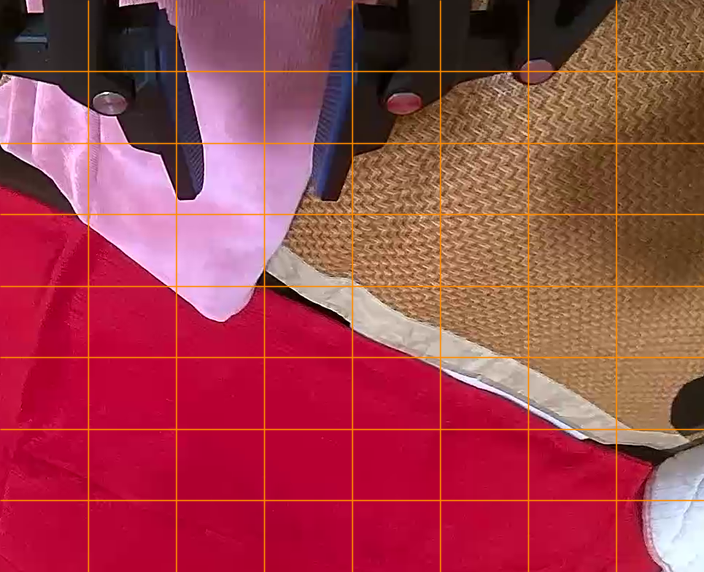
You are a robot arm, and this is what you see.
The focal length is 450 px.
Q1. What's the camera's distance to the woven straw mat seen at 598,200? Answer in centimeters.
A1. 24.8

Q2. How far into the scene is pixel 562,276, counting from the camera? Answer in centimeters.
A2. 30.4

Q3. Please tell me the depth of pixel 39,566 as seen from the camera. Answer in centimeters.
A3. 34.8

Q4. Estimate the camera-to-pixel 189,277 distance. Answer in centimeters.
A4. 29.3

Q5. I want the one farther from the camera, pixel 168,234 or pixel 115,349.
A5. pixel 115,349

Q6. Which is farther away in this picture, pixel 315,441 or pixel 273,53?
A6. pixel 315,441

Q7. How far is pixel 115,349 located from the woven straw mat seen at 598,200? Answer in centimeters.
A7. 41.9

